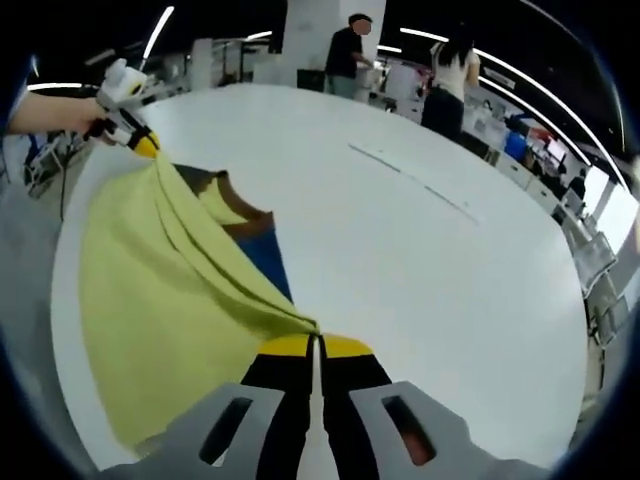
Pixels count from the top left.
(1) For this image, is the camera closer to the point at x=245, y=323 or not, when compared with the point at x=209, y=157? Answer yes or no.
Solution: Yes.
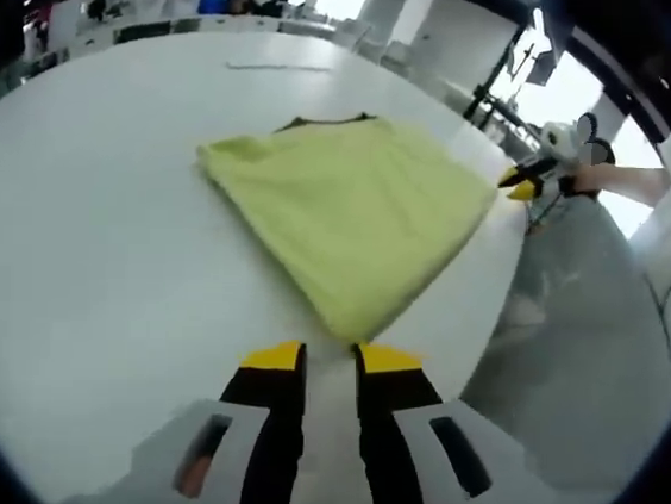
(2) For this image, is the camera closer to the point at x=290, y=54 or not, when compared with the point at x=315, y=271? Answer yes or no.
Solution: No.
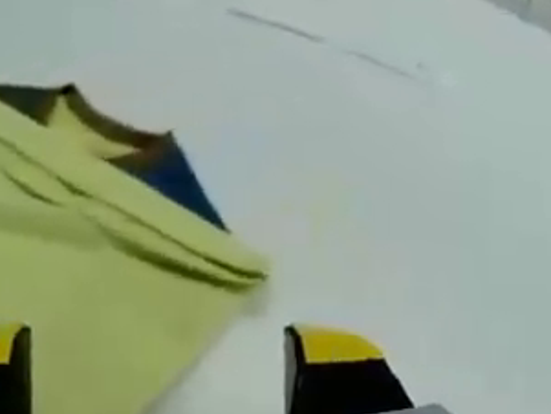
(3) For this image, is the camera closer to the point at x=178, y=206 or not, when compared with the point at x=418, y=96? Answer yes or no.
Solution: Yes.
